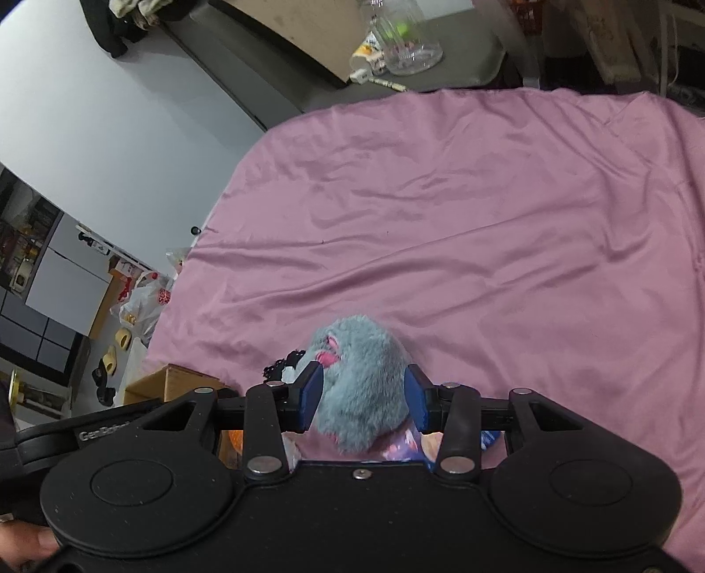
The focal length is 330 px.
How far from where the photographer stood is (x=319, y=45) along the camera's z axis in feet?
1.961

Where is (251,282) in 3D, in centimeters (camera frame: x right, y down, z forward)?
(-15.0, -1.2, 42.7)

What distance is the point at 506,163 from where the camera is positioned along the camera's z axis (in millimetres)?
292

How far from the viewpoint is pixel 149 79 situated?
39.96 inches

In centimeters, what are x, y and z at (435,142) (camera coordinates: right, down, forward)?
(8.6, -17.7, 35.8)

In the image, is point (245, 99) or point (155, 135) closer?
point (155, 135)

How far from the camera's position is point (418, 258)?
0.303 m

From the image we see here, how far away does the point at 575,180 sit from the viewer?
24.8cm

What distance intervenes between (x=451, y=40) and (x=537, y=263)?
581 mm

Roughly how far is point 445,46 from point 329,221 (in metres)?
0.487

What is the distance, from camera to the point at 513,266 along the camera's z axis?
0.254m

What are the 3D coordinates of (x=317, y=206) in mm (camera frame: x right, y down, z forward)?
(-60, -112, 422)

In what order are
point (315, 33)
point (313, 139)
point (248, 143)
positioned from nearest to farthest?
point (313, 139) → point (315, 33) → point (248, 143)

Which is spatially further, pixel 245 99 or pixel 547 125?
pixel 245 99

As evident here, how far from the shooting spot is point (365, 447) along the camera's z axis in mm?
213

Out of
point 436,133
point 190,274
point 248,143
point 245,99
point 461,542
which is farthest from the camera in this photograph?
point 248,143

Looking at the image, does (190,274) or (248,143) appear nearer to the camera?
(190,274)

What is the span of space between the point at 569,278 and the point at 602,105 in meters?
0.234

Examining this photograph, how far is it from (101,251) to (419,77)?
1.713 metres

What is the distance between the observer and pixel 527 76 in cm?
53.2

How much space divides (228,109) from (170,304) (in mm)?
1310

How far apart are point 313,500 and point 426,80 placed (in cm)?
61.4

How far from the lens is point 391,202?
0.357 metres
